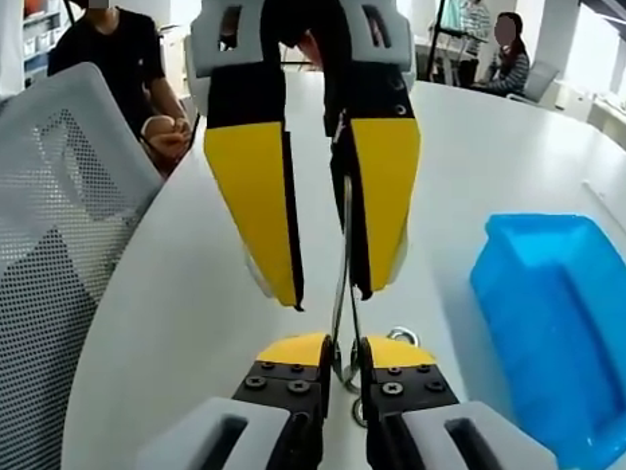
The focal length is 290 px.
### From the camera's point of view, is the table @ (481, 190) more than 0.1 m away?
yes

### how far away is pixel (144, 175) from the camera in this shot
0.246 m

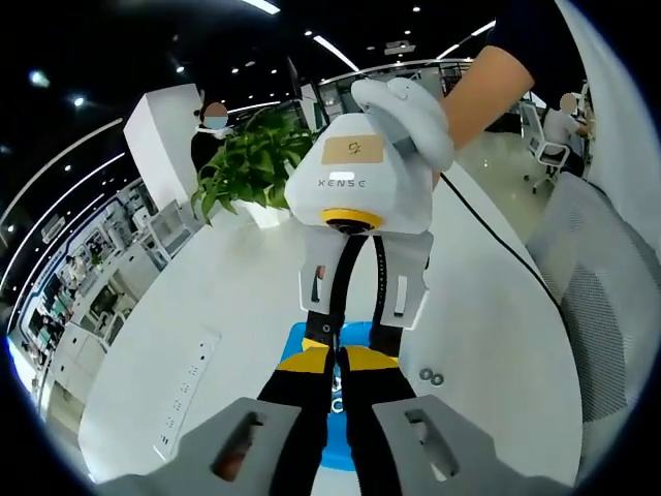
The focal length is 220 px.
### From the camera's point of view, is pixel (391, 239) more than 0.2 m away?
no

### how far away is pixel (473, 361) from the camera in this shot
0.195 m

